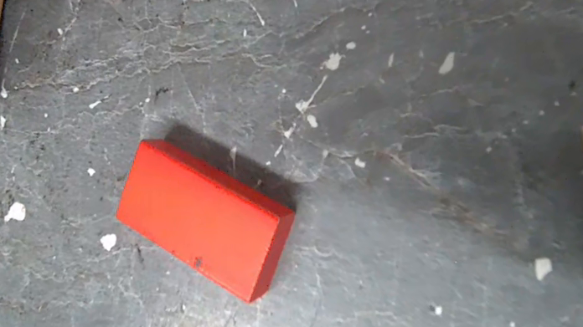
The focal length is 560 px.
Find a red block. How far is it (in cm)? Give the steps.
Position in the image: (203, 219)
Edges: (127, 177), (279, 261)
Span in pixels = sqrt((279 - 127)^2 + (261 - 177)^2) = 174 px
True span: about 6.2 cm
Depth = focal length * true span / span in pixels = 560 * 6.2 / 174 = 20.0 cm
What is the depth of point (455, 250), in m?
0.17
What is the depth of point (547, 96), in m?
0.16
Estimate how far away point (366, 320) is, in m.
0.18
